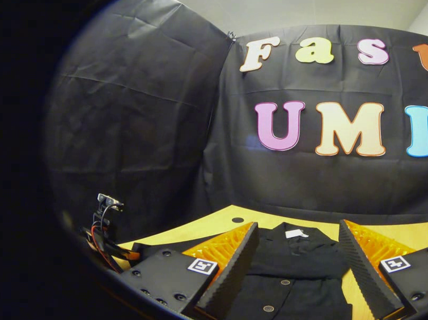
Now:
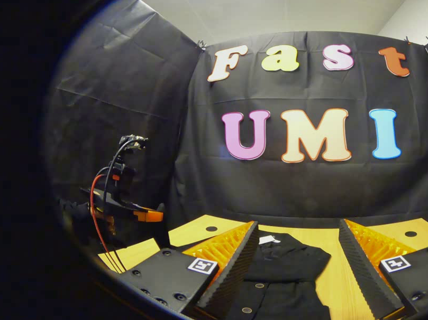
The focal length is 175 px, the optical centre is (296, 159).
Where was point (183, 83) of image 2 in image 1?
[214, 72]
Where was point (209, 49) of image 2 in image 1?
[239, 40]
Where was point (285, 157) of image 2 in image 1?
[319, 150]
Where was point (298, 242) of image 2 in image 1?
[327, 238]
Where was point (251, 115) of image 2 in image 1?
[285, 106]
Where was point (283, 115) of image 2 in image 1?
[318, 107]
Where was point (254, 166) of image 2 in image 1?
[286, 157]
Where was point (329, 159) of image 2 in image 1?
[363, 154]
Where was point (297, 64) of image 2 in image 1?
[331, 57]
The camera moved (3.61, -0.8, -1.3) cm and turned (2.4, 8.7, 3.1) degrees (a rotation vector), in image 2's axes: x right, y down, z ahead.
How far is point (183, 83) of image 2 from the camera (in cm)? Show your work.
In image 1: (214, 72)
Lens distortion: too large to triangulate
Depth ≈ 88.3 cm
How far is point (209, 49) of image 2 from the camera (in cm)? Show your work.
In image 1: (239, 40)
Lens distortion: too large to triangulate
Depth ≈ 96.0 cm
